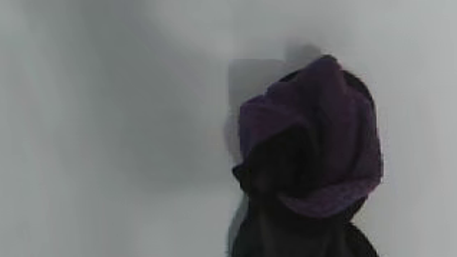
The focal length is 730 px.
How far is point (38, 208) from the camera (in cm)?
32.2
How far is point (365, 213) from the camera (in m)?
0.278
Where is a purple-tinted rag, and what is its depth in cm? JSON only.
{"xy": [315, 102], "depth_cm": 26.2}
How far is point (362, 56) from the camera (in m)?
0.277
